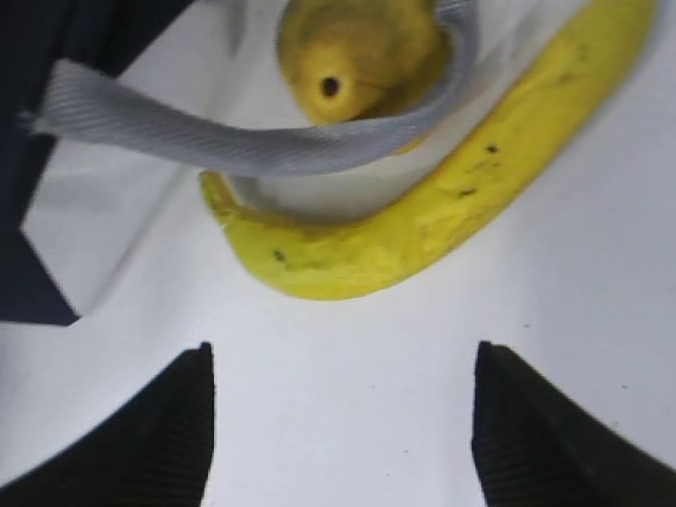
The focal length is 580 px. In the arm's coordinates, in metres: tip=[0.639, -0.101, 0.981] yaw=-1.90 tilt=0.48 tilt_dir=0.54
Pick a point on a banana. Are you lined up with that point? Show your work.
Banana: pixel (360, 258)
Spot straight below the gripper: (464, 273)
Offset right in the picture: about -0.042 m
Offset up in the picture: about 0.010 m
Picture right, in the arm's axes = (cos(yaw), sin(yaw)) = (cos(-1.90), sin(-1.90)) = (-0.323, -0.946)
Picture up, in the arm's axes = (-sin(yaw), cos(yaw)) = (0.946, -0.323)
Move = offset right * picture right + offset up * picture up = -0.042 * (-0.323, -0.946) + 0.010 * (0.946, -0.323) = (0.023, 0.037) m
Goal = tip + move = (0.639, -0.101) + (0.023, 0.037) = (0.662, -0.064) m
Distance to move = sqrt(0.023^2 + 0.037^2) = 0.044 m
Lined up (within 0.02 m)? 0.044 >= 0.02, so no
